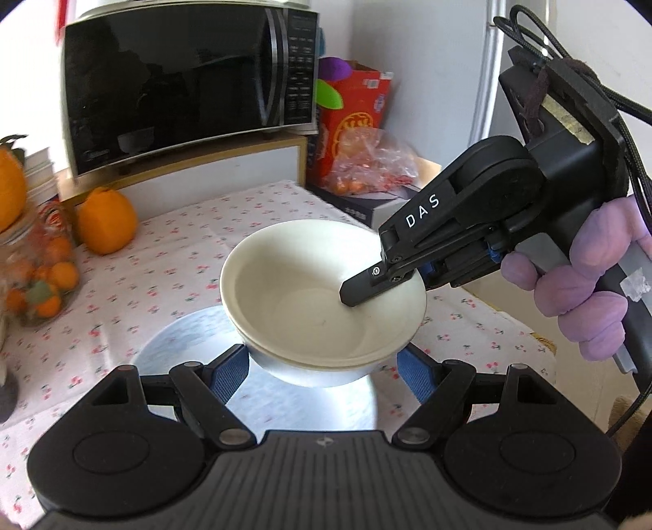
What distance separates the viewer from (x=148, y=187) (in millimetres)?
435

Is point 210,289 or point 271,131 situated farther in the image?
point 271,131

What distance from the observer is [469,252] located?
0.535ft

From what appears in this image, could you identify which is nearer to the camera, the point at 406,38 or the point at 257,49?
the point at 257,49

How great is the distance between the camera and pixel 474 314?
313mm

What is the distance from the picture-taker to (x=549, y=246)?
11.7cm

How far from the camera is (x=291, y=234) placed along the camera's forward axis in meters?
0.190

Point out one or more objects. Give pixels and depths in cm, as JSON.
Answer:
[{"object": "cream bowl", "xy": [322, 294], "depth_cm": 18.8}, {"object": "white plate", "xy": [261, 391], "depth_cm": 20.4}, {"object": "microwave", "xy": [188, 86], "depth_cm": 35.5}]

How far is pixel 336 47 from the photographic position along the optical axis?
76.0cm

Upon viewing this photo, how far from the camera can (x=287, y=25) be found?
378 mm

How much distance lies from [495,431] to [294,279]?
0.149m

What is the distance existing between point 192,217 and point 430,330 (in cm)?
39.1

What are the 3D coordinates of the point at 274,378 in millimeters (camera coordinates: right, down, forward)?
(-36, 76, 214)

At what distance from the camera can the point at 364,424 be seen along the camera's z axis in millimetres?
170

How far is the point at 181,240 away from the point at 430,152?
69.8 cm

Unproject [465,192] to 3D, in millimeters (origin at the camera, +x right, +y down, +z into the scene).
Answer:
(55, -33, 105)

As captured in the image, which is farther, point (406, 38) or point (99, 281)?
point (406, 38)

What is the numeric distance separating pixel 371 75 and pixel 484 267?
0.684m
